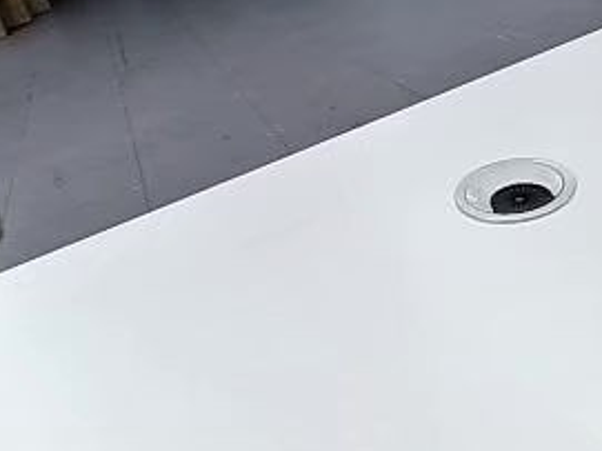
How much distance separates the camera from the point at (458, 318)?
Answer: The depth is 303 millimeters.
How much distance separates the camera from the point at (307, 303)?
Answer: The depth is 354 millimeters.
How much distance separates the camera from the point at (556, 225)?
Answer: The depth is 341 millimeters.
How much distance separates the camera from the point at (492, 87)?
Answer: The depth is 528 millimeters.
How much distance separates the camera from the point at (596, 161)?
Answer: The depth is 384 millimeters.
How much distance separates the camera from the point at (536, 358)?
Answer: The depth is 266 millimeters.
